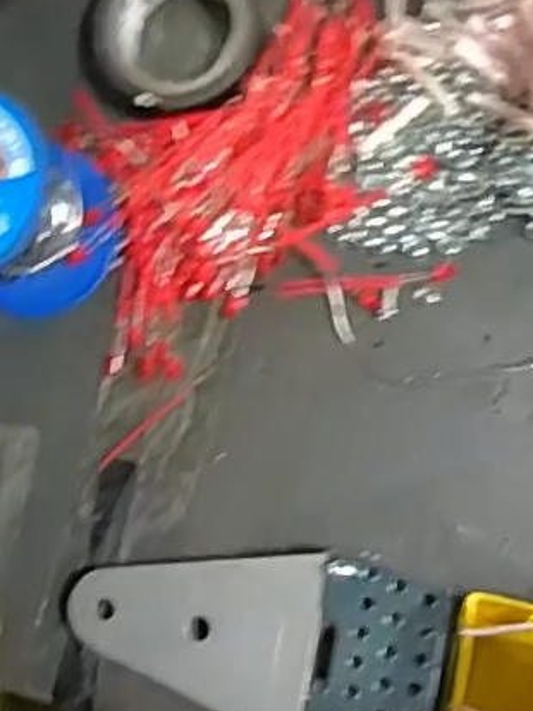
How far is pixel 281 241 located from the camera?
14.26 inches

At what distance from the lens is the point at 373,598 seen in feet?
1.02

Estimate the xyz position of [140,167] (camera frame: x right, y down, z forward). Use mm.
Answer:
(-47, -69, 376)

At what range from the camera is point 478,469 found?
34.2 centimetres

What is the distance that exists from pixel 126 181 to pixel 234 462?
11.4 centimetres

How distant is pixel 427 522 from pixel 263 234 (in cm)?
12.2

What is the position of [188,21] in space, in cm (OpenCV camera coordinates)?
(-3.0, -12.8, 39.6)

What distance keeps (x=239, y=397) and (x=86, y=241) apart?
0.08m

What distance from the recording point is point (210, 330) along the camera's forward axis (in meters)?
0.36

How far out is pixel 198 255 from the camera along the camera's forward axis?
14.27 inches

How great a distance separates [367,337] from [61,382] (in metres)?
0.12

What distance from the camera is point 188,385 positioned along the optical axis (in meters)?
0.36

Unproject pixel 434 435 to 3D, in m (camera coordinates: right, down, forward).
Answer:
(0.061, 0.029, 0.345)

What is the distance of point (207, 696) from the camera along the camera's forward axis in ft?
1.05

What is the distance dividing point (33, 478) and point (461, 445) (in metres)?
0.16

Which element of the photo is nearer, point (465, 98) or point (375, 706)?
point (375, 706)

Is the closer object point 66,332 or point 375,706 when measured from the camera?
point 375,706

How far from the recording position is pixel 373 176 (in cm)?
36.3

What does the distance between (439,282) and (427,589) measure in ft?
0.37

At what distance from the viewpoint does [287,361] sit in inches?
14.00
